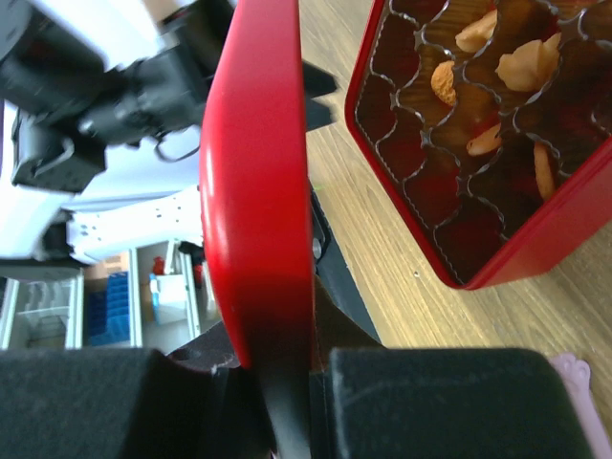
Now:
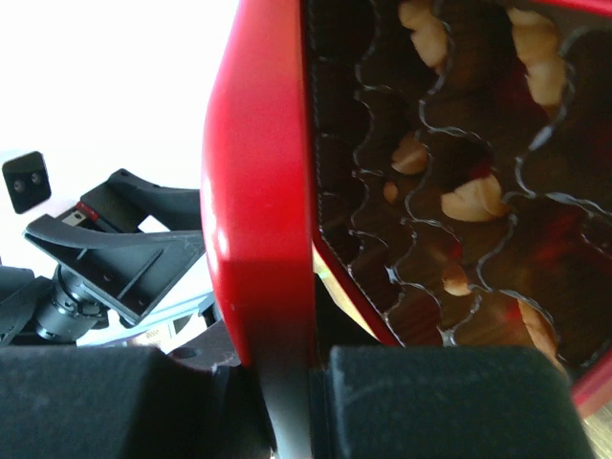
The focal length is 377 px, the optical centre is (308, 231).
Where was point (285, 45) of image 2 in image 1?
moved
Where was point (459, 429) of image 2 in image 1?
on the gripper
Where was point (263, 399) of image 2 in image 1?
on the gripper
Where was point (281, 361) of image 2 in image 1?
on the gripper
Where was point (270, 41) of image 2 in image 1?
moved
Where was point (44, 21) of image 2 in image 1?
out of view
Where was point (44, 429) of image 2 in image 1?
on the gripper
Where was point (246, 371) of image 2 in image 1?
on the gripper
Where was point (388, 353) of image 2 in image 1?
on the gripper
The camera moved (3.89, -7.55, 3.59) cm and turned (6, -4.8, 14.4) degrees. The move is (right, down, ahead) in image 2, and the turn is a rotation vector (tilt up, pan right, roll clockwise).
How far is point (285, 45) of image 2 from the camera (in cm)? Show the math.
In image 1: it moved, so can't triangulate
Depth ≈ 6.3 cm
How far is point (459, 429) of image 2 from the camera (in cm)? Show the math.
In image 1: it moves with the camera, so can't triangulate
Depth ≈ 2.9 cm
